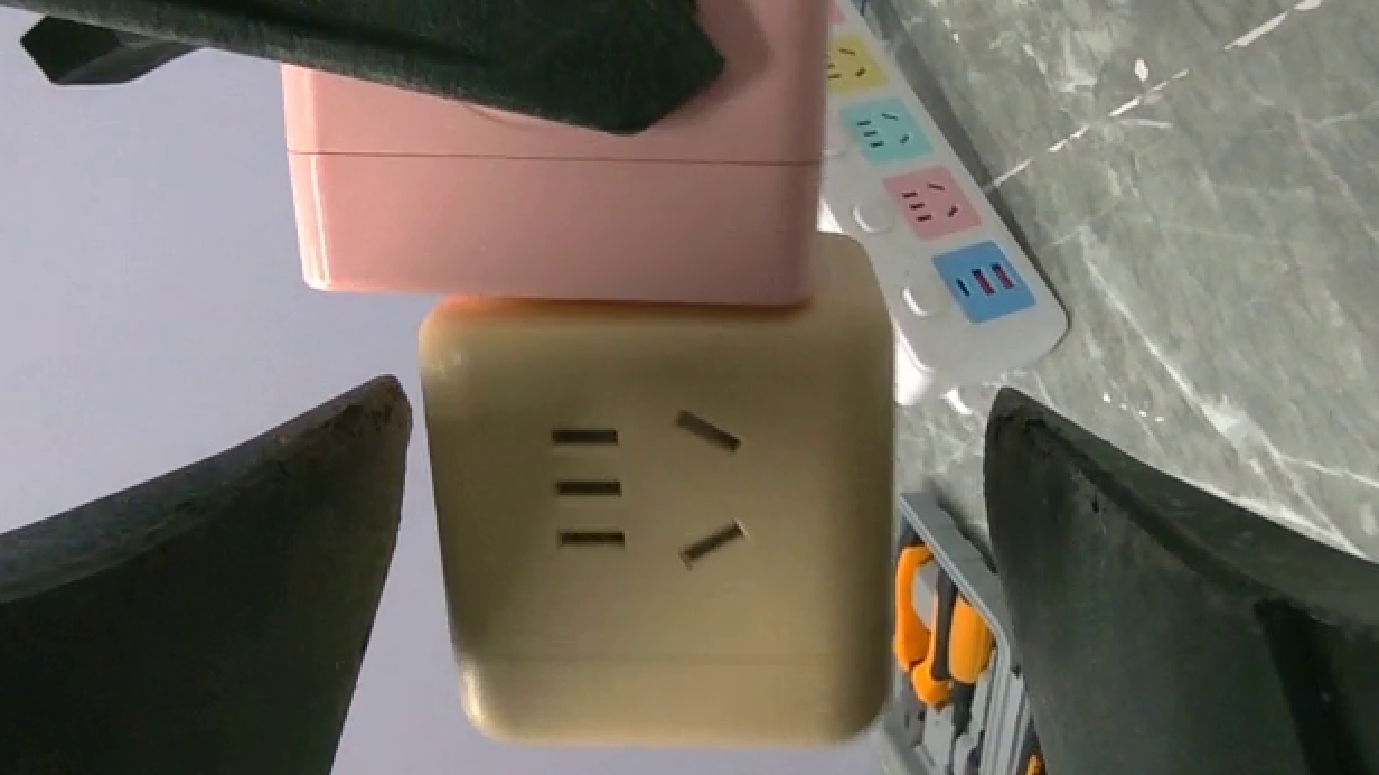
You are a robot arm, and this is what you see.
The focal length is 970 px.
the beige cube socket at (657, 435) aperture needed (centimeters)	5.4
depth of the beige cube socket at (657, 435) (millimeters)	109
